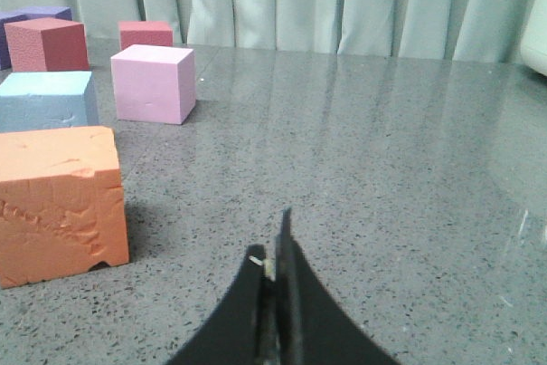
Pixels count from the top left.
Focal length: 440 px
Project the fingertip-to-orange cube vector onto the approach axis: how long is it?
About 0.095 m along the axis.
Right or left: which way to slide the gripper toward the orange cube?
Left, that's it.
